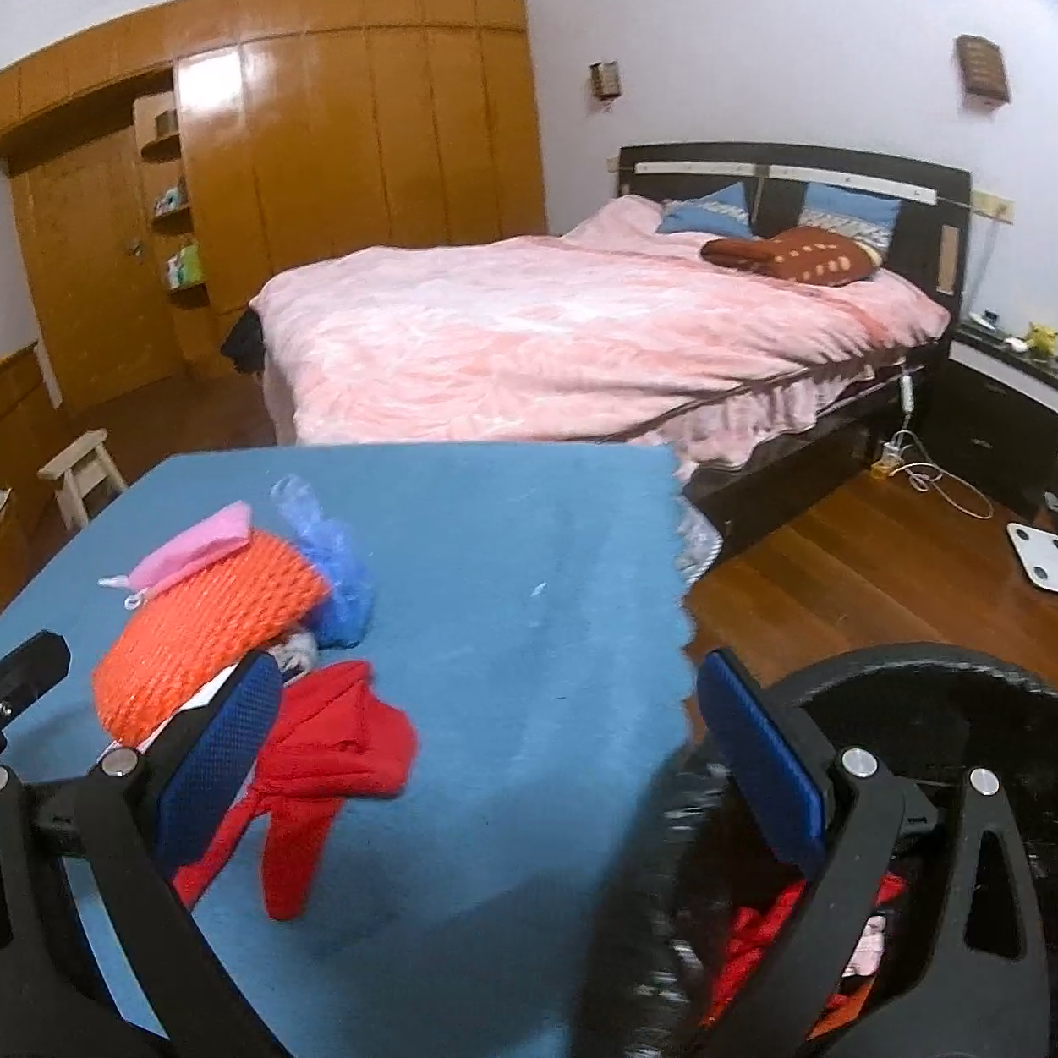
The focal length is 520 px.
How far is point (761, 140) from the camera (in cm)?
162.0
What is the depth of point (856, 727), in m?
0.212
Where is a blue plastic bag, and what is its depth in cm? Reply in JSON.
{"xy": [340, 621], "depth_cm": 28.0}
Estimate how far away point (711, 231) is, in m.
1.738
